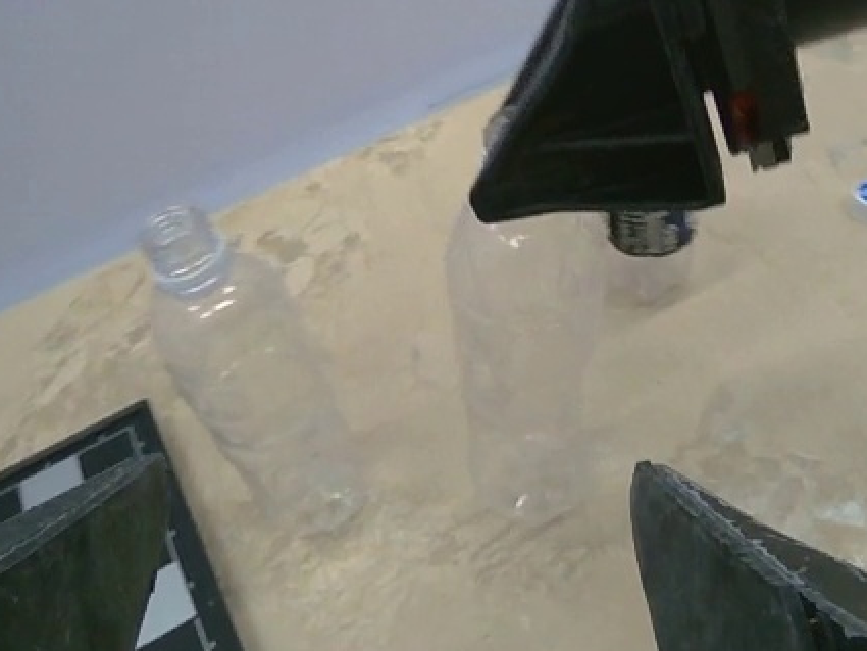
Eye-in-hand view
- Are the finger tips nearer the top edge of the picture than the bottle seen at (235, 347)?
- No.
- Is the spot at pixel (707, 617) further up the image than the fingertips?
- No.
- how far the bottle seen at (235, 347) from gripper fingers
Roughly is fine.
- Roughly 20 centimeters.
